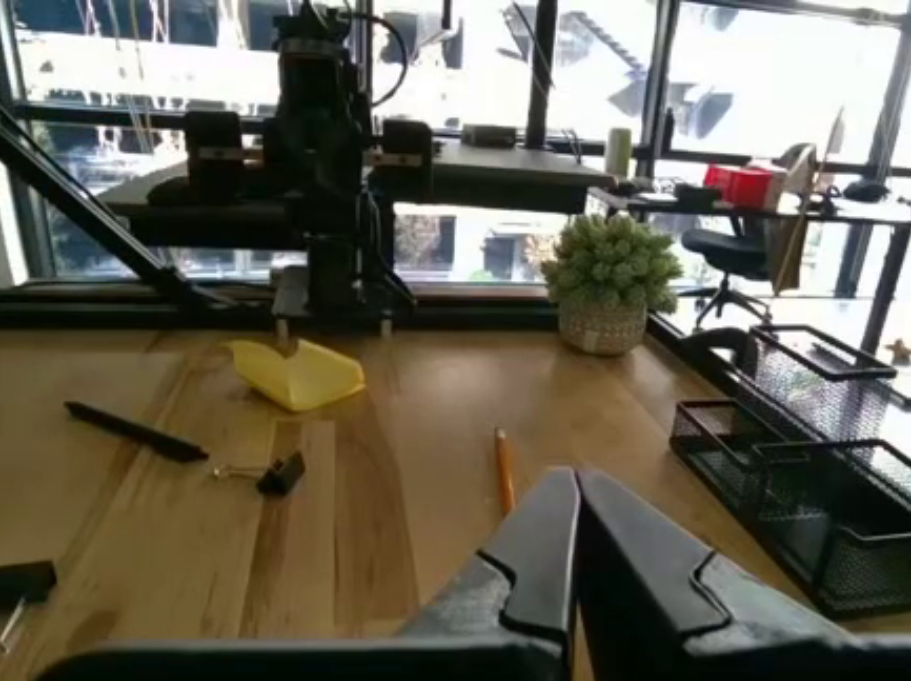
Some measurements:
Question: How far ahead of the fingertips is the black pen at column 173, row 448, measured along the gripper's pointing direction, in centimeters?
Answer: 32.5

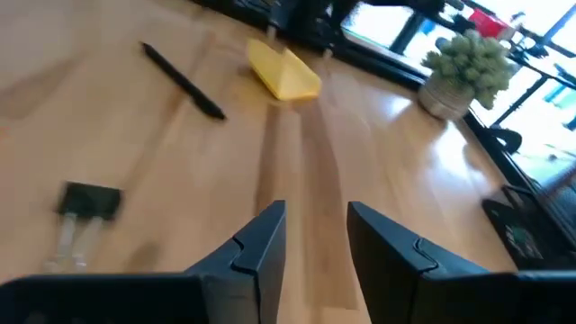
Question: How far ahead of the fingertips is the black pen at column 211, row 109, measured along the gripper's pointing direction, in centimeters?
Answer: 20.4

